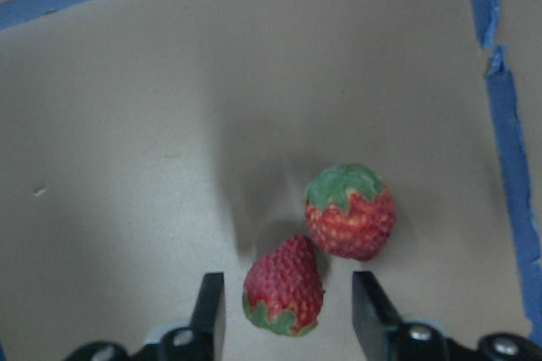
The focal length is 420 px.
How far must the end effector travel sideways and vertically to aim directly at the strawberry at <284, 291> (millimetres)? Tell me briefly.
Just 2 millimeters to the left and 9 millimeters up.
Distance of the strawberry at <284, 291> from the lens (millimetres)? Tell me briefly.
145 millimeters, roughly.
